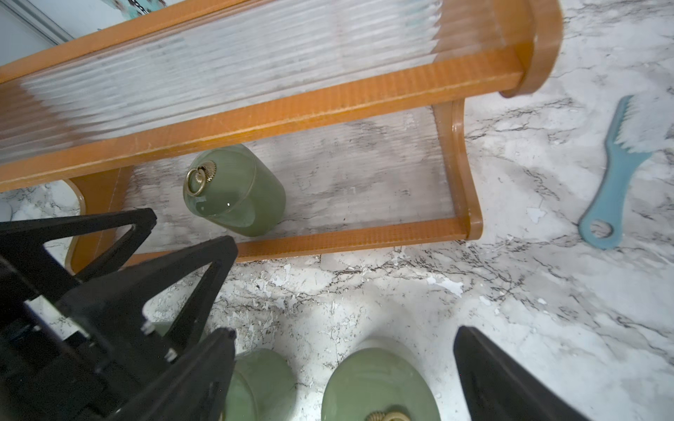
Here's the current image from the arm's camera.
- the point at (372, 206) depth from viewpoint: 0.27 meters
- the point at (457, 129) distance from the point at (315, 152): 0.17 meters
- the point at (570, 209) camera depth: 0.23 meters
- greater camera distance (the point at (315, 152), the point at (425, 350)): The point at (315, 152)
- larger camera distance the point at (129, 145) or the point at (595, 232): The point at (595, 232)
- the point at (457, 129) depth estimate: 0.22 meters
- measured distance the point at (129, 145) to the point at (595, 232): 0.39 meters
